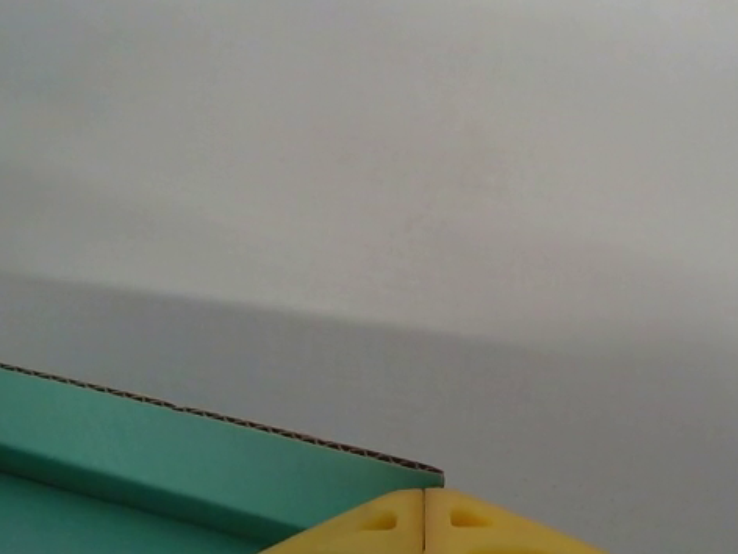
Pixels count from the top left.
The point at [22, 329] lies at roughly 18 cm from the camera.
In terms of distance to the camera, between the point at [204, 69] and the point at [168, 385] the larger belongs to the point at [204, 69].
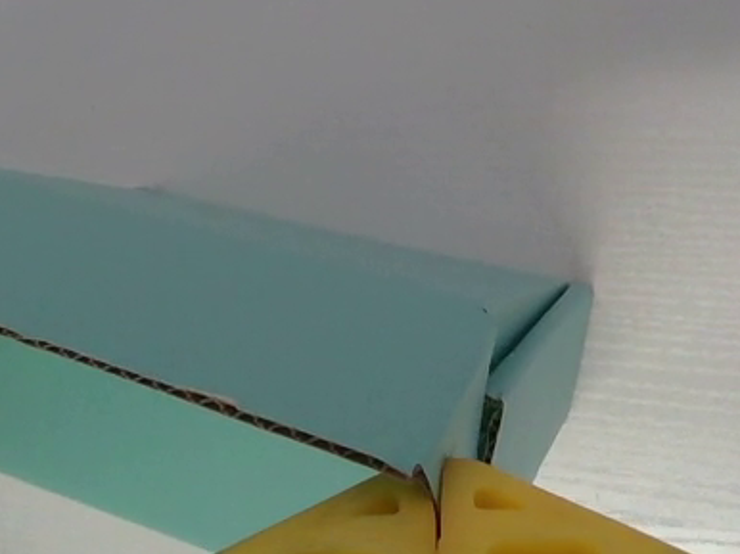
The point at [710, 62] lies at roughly 18 cm from the camera.
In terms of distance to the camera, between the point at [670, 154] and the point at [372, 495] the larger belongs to the point at [670, 154].
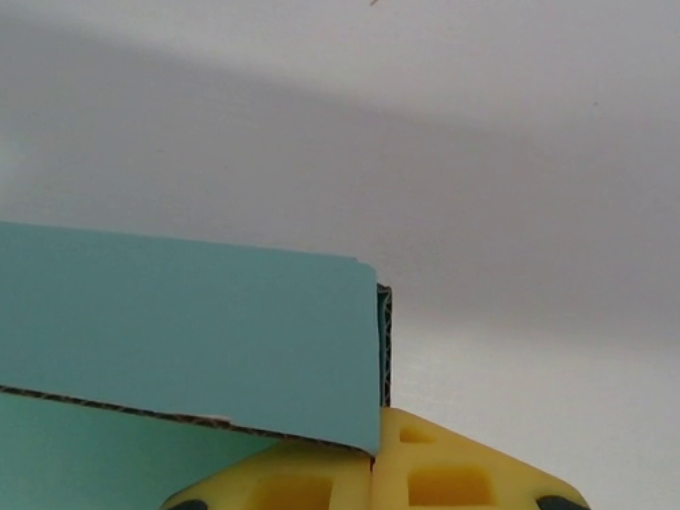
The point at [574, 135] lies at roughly 21 cm from the camera.
